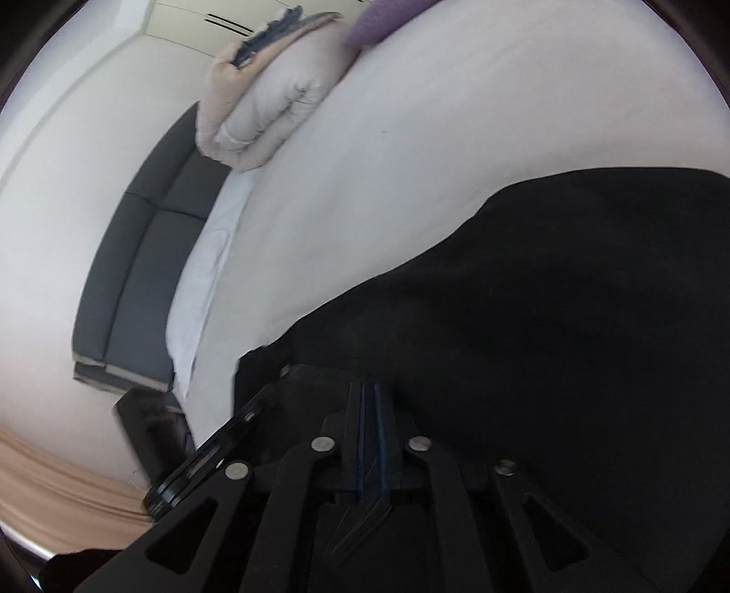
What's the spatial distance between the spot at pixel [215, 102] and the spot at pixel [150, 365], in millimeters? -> About 1202 millimeters
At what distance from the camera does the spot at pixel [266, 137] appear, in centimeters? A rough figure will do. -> About 73 centimeters
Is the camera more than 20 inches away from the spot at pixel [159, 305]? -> Yes
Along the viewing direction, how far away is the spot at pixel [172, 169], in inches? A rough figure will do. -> About 47 inches
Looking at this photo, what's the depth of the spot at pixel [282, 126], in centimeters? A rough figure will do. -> About 67 centimeters
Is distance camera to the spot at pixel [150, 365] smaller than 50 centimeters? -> No
